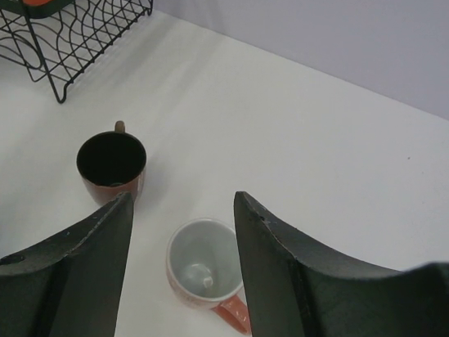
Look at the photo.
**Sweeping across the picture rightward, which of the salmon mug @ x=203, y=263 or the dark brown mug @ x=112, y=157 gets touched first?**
the dark brown mug

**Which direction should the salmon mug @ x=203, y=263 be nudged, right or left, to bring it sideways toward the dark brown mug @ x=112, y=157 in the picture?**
left

